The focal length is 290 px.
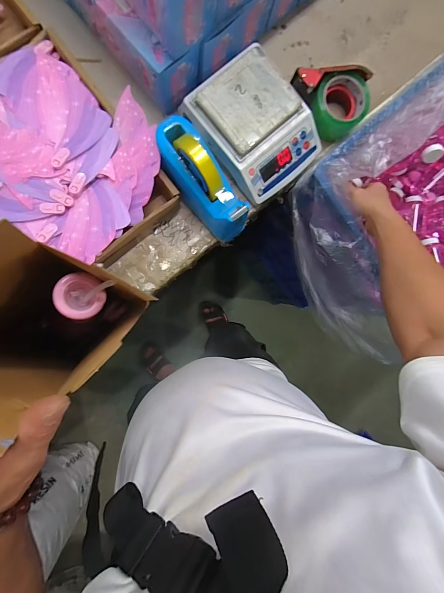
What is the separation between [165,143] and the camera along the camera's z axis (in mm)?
459

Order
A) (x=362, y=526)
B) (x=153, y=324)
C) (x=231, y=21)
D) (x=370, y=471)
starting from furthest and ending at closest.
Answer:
1. (x=153, y=324)
2. (x=231, y=21)
3. (x=370, y=471)
4. (x=362, y=526)

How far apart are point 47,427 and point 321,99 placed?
65.0 centimetres

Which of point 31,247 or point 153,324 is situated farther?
point 153,324

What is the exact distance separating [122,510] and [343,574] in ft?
0.568

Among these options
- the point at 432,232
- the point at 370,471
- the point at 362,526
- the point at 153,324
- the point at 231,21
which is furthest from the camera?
the point at 153,324

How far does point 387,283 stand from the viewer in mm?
390

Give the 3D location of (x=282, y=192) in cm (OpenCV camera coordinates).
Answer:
(12.4, -21.3, 59.5)

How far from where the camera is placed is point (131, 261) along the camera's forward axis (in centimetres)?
54.3

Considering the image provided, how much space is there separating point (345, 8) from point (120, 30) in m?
0.490

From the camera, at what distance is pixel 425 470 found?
17.9 centimetres

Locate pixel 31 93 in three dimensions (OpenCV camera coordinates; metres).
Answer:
(-0.309, -0.330, 0.468)

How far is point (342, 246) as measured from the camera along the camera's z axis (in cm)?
49.1

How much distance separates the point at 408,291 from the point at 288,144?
0.343m

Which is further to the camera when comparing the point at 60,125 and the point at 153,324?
the point at 153,324

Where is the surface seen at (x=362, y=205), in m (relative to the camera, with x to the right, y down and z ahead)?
(0.228, -0.147, 0.469)

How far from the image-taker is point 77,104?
0.482 meters

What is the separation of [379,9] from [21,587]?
1054mm

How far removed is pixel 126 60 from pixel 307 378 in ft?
4.049

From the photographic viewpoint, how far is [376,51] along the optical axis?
611mm

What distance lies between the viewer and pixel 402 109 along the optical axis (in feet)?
1.656

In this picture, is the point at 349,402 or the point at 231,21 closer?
the point at 231,21

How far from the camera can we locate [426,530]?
14.7 cm
